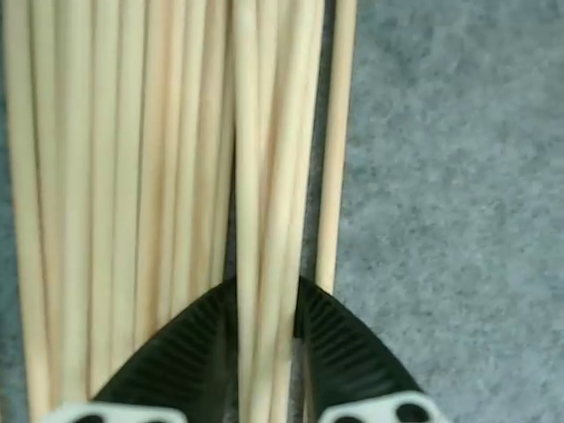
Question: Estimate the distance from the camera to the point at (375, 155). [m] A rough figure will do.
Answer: about 0.12 m

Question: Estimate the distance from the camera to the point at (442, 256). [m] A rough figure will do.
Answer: about 0.12 m

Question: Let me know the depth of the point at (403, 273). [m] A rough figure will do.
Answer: about 0.12 m

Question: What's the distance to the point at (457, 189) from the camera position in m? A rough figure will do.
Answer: about 0.12 m

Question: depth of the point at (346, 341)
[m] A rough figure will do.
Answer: about 0.09 m

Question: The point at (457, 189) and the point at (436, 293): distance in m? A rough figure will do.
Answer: about 0.03 m

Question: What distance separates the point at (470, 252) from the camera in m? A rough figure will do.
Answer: about 0.12 m

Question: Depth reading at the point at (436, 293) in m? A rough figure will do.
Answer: about 0.12 m

